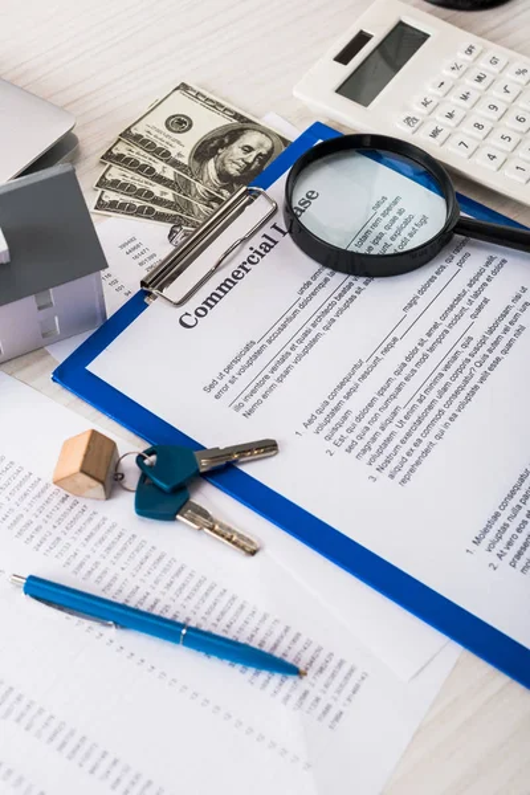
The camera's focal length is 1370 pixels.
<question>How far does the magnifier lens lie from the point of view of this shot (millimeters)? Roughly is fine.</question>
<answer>762 mm</answer>
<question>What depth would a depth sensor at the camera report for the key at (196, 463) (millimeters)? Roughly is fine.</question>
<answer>675 mm</answer>
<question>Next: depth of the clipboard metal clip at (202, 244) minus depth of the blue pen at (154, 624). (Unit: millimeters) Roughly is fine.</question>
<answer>116 mm</answer>
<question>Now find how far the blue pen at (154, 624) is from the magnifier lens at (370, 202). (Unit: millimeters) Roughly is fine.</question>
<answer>272 mm</answer>
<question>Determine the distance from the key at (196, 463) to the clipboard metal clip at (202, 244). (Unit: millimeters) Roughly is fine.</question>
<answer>139 mm</answer>
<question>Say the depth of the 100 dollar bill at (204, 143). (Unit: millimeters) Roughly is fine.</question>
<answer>791 mm</answer>
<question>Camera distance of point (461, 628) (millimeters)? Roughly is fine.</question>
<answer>641 mm</answer>
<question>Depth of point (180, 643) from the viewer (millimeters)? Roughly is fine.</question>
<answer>635 mm</answer>
